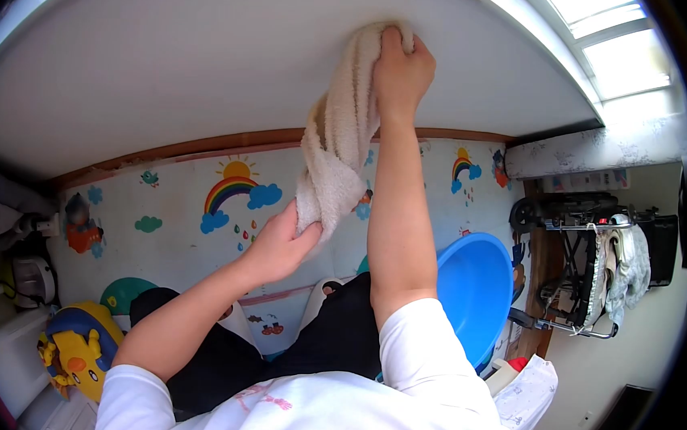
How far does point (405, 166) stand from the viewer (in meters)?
0.257

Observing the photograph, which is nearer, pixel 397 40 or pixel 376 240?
pixel 397 40

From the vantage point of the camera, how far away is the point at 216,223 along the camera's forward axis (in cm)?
58.1

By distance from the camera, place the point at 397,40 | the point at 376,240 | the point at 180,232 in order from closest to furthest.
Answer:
the point at 397,40 < the point at 376,240 < the point at 180,232

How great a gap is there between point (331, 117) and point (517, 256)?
51.27 inches

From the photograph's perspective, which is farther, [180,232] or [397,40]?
[180,232]

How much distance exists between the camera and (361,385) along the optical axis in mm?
219

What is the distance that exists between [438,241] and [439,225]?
0.061m

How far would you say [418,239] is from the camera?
0.275 metres

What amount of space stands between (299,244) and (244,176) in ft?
1.391

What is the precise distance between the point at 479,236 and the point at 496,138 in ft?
1.720

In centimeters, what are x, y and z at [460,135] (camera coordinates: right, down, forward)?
(46.4, -30.5, 85.1)

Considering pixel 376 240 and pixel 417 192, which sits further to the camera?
pixel 376 240

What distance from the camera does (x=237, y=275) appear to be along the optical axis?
246 millimetres

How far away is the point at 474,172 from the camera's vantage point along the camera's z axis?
0.949 m

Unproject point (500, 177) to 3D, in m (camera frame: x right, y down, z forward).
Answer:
(0.769, -0.180, 1.018)

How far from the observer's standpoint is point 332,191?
0.937 ft

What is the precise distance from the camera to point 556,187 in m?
1.141

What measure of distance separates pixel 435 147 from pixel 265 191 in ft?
2.017

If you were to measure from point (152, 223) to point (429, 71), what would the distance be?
2.309ft

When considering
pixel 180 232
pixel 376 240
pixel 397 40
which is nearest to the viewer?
pixel 397 40

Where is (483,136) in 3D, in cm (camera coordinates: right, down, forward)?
(59.6, -32.6, 87.9)

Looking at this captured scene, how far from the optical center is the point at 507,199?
3.421ft
